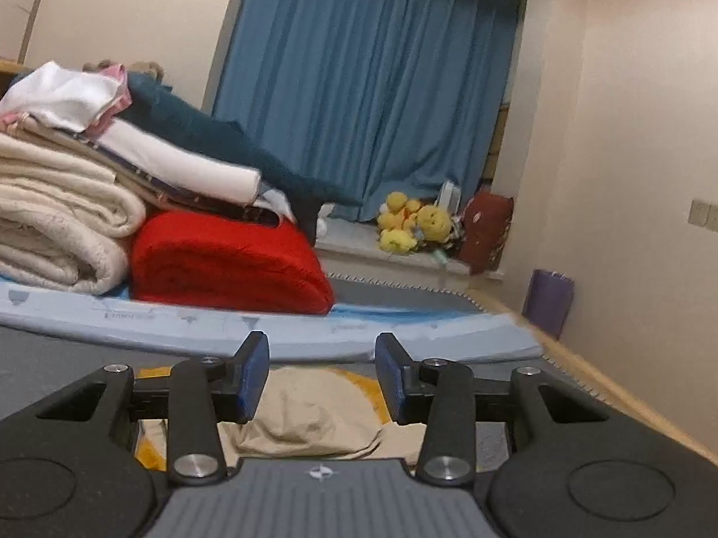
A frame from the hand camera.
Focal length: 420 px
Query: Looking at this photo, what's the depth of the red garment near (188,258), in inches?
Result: Its depth is about 42.6 in.
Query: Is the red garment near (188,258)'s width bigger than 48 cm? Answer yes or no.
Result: No.
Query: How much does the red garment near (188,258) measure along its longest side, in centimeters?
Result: I'd put the red garment near (188,258) at 55.0 cm.
